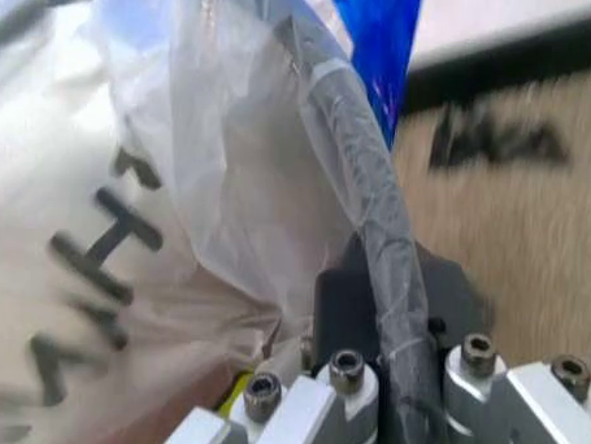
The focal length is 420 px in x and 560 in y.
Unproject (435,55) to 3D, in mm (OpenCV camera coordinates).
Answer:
(138, -123, 413)

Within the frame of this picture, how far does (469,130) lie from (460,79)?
39mm

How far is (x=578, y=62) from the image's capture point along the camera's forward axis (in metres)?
0.373

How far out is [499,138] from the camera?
1.304 ft

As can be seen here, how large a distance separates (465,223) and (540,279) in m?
0.077

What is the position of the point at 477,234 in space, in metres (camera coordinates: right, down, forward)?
(0.165, 0.008, 0.371)

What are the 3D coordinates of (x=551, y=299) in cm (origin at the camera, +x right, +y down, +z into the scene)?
(20.3, 4.6, 31.6)

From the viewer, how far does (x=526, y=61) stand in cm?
38.8

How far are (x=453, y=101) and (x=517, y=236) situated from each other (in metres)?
0.136

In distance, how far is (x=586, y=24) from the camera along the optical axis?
0.355 m

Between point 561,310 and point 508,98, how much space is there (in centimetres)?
17.7

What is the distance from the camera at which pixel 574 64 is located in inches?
14.77

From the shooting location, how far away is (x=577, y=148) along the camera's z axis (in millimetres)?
355

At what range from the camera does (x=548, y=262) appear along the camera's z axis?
328mm

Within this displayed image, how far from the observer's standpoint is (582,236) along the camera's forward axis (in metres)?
0.323

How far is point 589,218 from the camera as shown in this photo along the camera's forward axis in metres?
0.326
